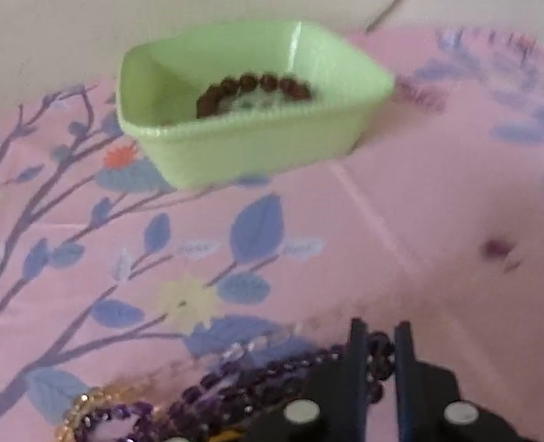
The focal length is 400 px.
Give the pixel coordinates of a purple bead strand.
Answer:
[214, 402]

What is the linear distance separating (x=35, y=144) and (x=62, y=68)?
0.085 meters

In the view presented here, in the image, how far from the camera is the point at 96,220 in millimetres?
229

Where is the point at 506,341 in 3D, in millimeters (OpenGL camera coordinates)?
(112, -59, -166)

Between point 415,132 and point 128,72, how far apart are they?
0.228 metres

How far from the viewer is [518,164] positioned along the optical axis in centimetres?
27.2

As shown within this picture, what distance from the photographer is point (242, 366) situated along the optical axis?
165 mm

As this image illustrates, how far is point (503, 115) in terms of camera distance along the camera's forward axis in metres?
0.332

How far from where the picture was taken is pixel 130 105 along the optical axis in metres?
0.248

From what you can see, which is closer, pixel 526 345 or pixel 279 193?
pixel 526 345

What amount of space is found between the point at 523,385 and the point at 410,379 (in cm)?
11.1

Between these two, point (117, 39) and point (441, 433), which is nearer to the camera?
point (441, 433)

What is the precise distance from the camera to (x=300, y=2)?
37.7 centimetres

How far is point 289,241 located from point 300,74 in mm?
194

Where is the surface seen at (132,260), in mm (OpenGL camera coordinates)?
(-75, -20, -207)

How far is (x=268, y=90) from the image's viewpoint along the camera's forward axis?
330 millimetres

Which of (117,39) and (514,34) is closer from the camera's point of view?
(117,39)

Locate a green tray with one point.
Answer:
(253, 133)

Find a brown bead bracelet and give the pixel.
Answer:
(253,90)

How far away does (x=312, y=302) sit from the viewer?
188 mm
